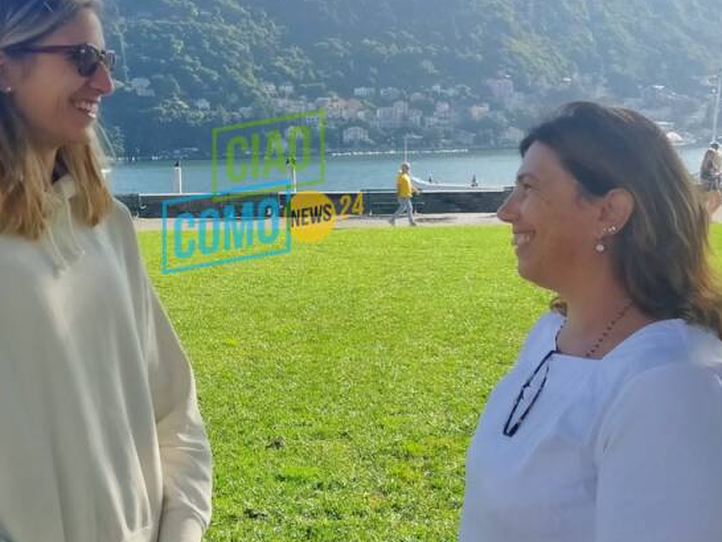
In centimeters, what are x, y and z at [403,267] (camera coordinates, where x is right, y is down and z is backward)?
(60, -7, -1237)

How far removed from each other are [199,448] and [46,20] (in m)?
1.06

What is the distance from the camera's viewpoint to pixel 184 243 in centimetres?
1610

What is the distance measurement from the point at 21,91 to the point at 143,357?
0.62m

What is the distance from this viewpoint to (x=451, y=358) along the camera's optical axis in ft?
23.6

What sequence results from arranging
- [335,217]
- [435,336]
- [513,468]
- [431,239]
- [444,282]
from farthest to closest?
[335,217]
[431,239]
[444,282]
[435,336]
[513,468]

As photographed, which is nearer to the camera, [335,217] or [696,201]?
[696,201]

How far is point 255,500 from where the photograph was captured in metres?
4.41

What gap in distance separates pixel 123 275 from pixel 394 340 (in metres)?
6.21

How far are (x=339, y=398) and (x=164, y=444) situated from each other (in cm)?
417

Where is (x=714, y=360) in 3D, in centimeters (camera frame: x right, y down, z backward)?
(53, 13, -136)

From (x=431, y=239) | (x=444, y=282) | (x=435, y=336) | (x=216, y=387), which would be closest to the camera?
(x=216, y=387)

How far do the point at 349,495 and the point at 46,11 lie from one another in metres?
3.40

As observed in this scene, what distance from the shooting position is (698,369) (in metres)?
1.33

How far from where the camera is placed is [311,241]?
16529 millimetres

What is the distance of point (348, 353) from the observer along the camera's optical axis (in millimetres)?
7427

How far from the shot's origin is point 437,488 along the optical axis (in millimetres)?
4607

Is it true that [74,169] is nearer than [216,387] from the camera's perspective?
Yes

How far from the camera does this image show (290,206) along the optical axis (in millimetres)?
20380

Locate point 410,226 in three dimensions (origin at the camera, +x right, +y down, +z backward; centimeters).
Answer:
(104, -99, -1854)

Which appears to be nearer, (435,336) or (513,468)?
(513,468)

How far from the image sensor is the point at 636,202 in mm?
1577
